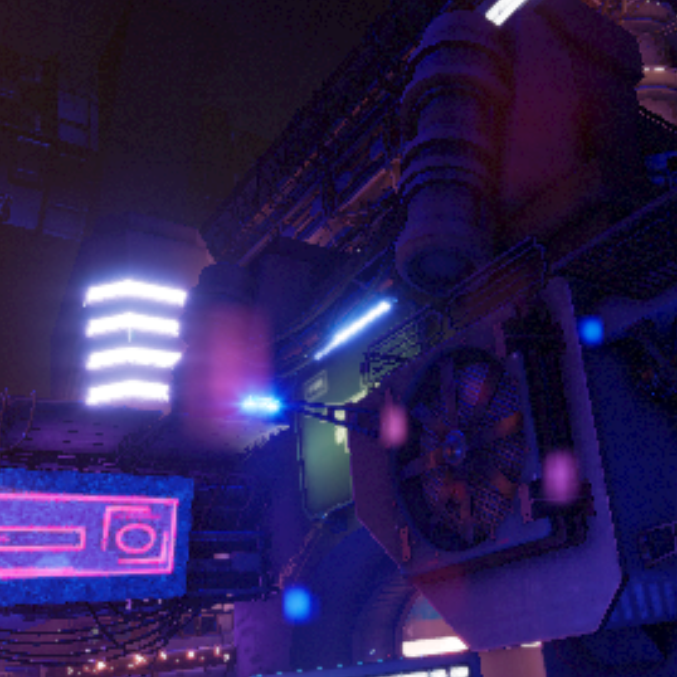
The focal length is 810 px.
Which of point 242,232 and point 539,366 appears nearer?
point 539,366

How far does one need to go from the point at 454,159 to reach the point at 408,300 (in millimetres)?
5172

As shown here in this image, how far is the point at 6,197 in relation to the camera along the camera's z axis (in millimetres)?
85831

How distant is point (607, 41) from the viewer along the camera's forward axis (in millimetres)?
27481

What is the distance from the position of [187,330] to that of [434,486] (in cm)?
2299

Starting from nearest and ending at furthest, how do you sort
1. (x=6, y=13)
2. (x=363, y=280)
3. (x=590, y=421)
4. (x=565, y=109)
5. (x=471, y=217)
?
(x=590, y=421) → (x=471, y=217) → (x=565, y=109) → (x=363, y=280) → (x=6, y=13)

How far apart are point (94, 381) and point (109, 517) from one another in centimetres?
3151

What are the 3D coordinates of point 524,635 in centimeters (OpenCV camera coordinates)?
(332, 528, 1342)

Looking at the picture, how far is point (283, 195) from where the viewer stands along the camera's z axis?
6805 cm

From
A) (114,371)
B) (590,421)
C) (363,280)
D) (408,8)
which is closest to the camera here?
(590,421)

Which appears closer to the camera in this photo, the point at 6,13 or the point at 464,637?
the point at 464,637

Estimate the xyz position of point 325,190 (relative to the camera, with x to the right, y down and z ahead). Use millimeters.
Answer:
(-386, -10553, 62404)

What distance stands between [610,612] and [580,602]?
57 cm

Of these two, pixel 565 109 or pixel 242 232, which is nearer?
pixel 565 109

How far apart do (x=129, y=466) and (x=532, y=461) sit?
19618 mm

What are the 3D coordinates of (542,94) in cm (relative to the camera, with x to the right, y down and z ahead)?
(624, -715, 2454)

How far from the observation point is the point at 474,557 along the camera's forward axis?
44.5 feet

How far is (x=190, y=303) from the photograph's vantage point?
37.3 meters

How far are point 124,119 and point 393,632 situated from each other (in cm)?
6693

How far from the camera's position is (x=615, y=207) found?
20310mm

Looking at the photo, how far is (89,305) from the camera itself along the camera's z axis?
61011 millimetres

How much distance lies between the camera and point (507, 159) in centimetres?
2251

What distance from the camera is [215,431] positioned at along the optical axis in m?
28.1
